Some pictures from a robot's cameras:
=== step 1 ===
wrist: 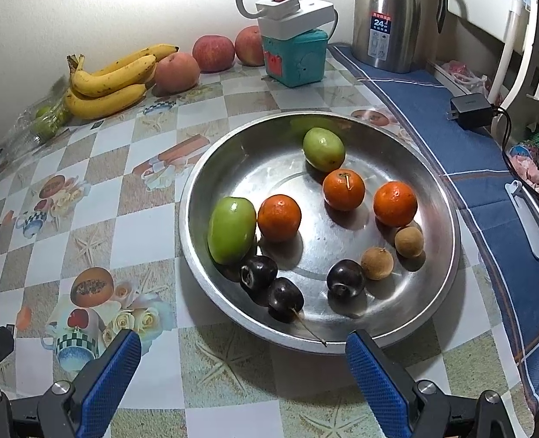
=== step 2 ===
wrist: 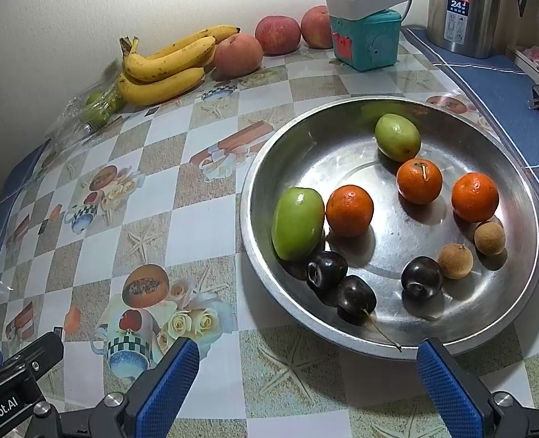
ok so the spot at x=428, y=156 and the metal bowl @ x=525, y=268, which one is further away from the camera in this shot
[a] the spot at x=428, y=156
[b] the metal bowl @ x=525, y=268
a
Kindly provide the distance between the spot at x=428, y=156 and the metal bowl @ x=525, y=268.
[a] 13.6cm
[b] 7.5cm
a
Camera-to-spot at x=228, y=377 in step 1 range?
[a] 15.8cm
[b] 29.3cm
a
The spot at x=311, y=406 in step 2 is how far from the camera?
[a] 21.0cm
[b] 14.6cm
b
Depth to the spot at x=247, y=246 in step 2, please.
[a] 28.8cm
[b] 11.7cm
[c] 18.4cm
c
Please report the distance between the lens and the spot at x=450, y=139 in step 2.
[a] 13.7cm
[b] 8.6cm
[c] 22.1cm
c
